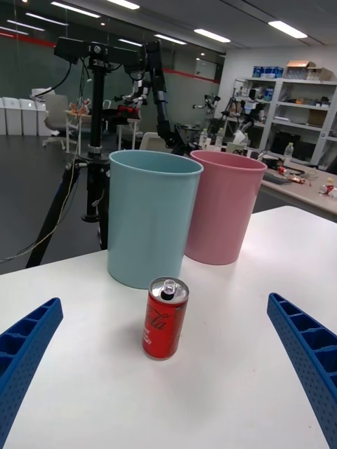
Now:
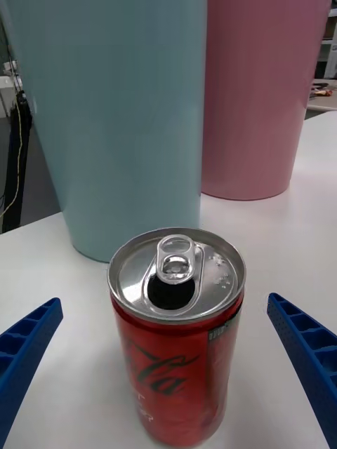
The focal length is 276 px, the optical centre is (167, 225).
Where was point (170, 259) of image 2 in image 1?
[168, 287]
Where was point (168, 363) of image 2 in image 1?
[162, 316]
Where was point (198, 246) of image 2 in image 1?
[176, 284]
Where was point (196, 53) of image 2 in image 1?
[190, 202]
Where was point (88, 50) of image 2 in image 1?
[147, 200]
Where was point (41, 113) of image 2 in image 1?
[118, 213]
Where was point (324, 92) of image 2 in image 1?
[298, 180]
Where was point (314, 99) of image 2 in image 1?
[290, 184]
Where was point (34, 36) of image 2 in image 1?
[127, 190]
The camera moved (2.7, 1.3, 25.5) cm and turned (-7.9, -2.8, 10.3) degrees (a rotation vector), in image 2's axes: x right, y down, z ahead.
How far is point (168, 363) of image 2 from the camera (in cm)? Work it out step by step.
In image 1: (162, 316)
Lens distortion: small
Without the rotation = (162, 316) rotated by (7.9, 2.8, -10.3) degrees = (188, 274)
Disparity in y = 274 - 363 = -89 px
Pixels from centre = 274 - 225 = 49 px
Depth = (focal length * move down - pixels from centre * move ahead) / disparity = (276 * 1.3 - 49 * 25.5) / (-89) = (358.8 - 1249.5) / (-89) = -890.7 / (-89) = 10.0 cm
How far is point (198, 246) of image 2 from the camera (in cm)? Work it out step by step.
In image 1: (176, 284)
Lens distortion: small
Without the rotation = (176, 284) rotated by (7.9, 2.8, -10.3) degrees = (196, 242)
Disparity in y = 242 - 246 = -4 px, too small to triangulate
Depth by eye: about 12.0 cm
